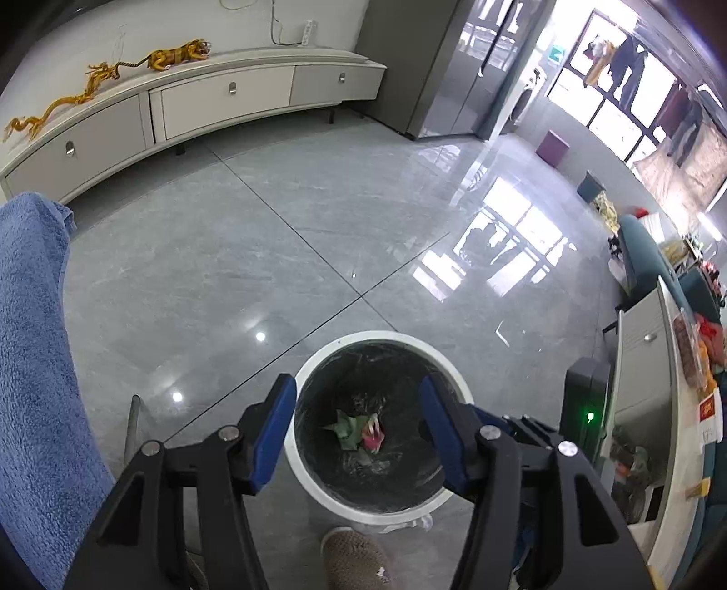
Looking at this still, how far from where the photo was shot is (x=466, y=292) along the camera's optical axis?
83.7 cm

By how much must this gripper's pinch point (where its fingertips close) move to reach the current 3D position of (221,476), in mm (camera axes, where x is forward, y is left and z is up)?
(-70, 38, -13)

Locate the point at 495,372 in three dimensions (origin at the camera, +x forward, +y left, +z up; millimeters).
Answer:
(709, -383, -186)

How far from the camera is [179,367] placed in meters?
0.510

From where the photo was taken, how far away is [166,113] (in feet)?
2.028

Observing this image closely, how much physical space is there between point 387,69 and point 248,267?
1353 millimetres

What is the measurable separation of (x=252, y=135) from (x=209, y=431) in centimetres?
121.0

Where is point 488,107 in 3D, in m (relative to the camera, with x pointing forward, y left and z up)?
(1.532, -0.966, 1.495)

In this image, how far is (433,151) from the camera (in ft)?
4.527

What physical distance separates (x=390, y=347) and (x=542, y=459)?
320 millimetres

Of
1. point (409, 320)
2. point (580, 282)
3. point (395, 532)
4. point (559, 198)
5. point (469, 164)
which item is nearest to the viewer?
point (395, 532)

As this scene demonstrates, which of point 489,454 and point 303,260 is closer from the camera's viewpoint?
point 489,454

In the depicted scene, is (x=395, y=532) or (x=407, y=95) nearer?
(x=395, y=532)

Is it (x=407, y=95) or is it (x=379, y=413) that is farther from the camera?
(x=407, y=95)

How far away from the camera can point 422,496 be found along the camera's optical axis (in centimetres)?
28.9

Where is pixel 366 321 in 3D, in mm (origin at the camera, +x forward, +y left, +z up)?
(693, -17, -37)

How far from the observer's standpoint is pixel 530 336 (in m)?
0.817

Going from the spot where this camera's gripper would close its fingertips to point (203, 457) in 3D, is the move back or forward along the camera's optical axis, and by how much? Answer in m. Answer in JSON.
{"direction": "back", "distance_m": 0.065}

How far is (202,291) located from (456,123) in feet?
5.780

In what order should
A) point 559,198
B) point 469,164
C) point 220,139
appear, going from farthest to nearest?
point 559,198 > point 469,164 > point 220,139

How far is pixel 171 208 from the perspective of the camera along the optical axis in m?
0.725

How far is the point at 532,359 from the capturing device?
769 millimetres

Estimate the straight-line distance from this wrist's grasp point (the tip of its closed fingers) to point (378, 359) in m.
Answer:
0.279

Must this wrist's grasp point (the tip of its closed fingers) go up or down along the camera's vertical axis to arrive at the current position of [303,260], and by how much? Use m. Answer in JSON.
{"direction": "up", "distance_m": 0.159}

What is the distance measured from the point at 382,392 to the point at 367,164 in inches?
38.89

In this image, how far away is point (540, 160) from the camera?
7.523ft

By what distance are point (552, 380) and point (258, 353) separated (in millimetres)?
894
